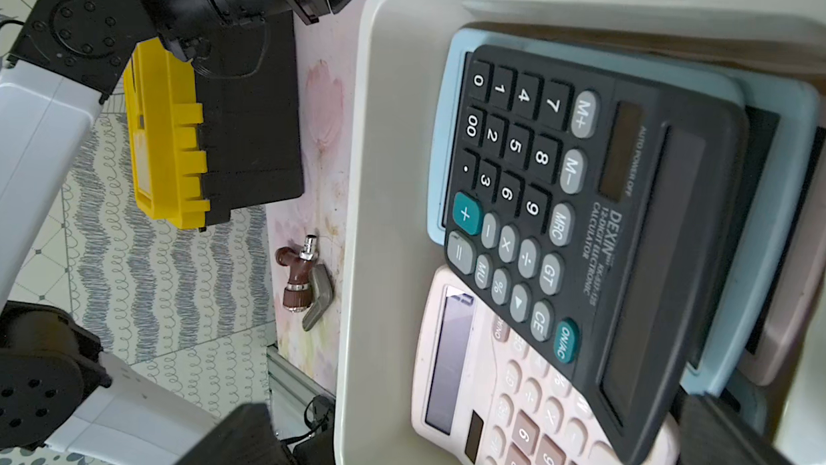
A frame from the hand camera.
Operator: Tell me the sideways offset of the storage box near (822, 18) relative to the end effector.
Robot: Right 72 mm.
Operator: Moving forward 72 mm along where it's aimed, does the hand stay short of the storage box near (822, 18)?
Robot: No.
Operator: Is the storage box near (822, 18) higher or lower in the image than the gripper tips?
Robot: Higher.
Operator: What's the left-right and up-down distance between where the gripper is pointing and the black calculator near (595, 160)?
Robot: Right 46 mm, up 13 mm.
